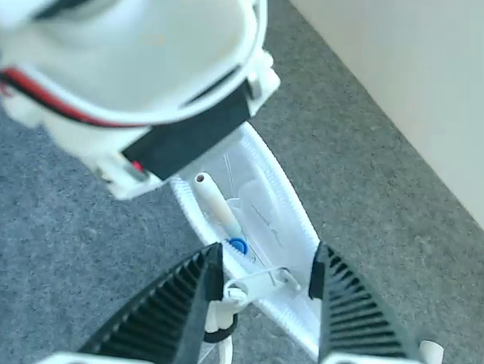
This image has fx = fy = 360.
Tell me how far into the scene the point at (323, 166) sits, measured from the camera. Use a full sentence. The point at (323, 166) sits 40.4 cm from the camera.
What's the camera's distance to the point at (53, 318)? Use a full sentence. The depth of the point at (53, 318) is 27.3 cm.
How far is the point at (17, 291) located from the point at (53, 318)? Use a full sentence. The estimated distance from the point at (53, 318) to the point at (17, 291) is 3.5 cm.
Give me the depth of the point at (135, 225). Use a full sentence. Measured from the camera, the point at (135, 225) is 32.3 cm away.
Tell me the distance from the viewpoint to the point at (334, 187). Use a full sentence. The point at (334, 187) lies at roughly 39.4 cm from the camera.
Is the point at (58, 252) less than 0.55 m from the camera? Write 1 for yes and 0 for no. 1
